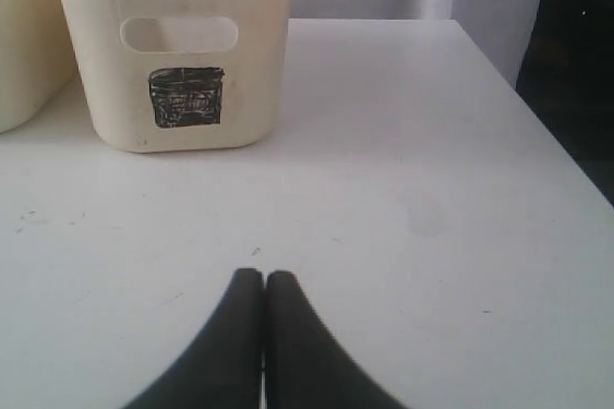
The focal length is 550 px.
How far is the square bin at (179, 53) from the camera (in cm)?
38.6
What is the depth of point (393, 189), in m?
0.409
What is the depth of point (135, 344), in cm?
29.5
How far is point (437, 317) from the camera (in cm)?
31.1
